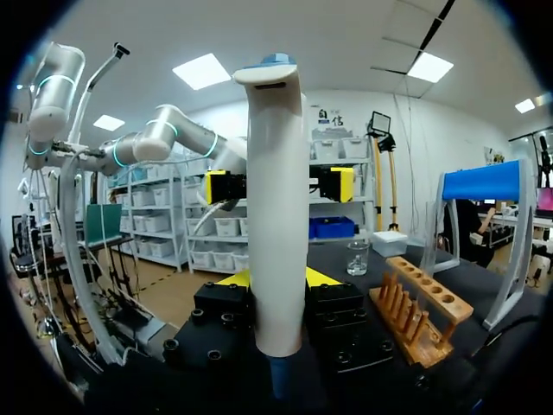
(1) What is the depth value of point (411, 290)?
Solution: Roughly 30 cm from the viewpoint.
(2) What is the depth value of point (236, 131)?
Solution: Roughly 260 cm from the viewpoint.
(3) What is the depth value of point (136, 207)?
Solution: Roughly 234 cm from the viewpoint.
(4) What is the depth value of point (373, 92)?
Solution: Roughly 225 cm from the viewpoint.
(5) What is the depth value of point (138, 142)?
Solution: Roughly 42 cm from the viewpoint.
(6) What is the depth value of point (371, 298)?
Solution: Roughly 31 cm from the viewpoint.
